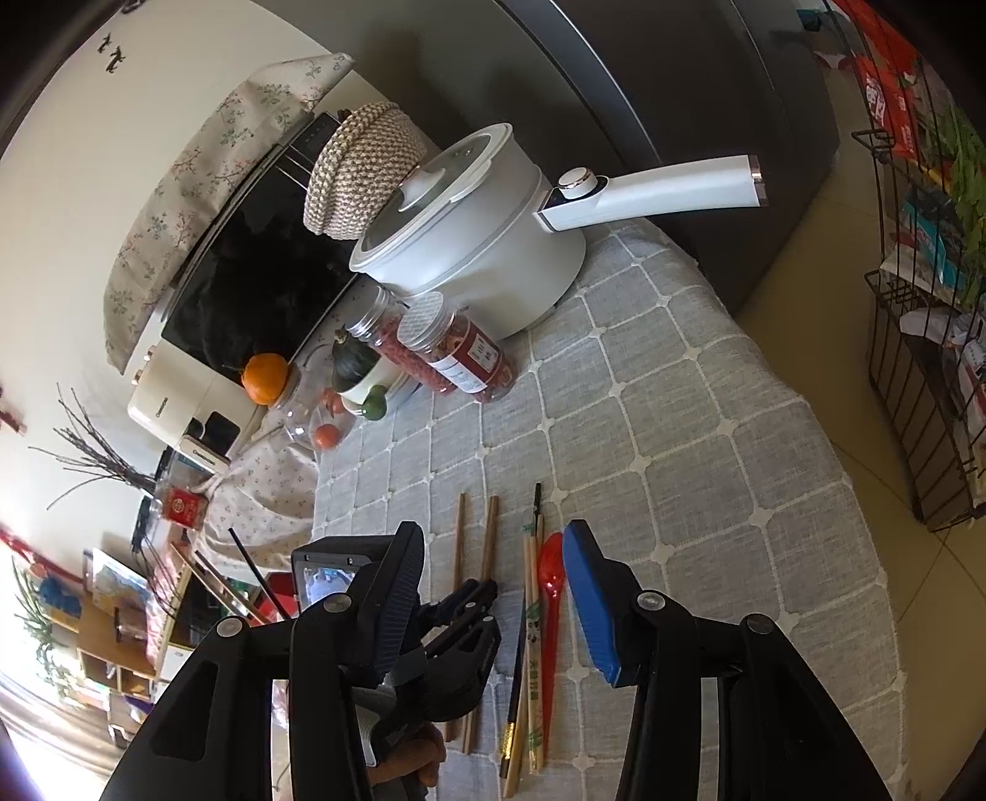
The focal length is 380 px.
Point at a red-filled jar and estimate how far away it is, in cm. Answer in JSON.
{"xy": [432, 329], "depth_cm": 31.5}
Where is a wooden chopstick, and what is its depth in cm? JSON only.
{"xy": [460, 510], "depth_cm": 35.5}
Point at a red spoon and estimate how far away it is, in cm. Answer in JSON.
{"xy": [549, 563], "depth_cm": 27.0}
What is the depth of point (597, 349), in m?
0.336
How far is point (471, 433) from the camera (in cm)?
39.7
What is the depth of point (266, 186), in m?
0.397
